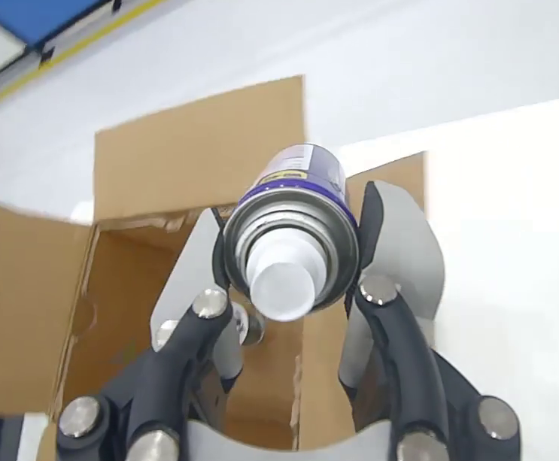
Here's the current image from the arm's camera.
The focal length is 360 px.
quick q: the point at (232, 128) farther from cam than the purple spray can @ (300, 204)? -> yes
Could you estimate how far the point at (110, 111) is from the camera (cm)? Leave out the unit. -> 193.3
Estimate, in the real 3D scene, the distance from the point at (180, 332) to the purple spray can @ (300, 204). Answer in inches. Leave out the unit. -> 1.7
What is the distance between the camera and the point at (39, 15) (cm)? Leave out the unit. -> 227.4
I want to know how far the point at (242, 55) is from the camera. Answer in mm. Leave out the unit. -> 1596
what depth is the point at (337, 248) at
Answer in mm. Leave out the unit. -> 99
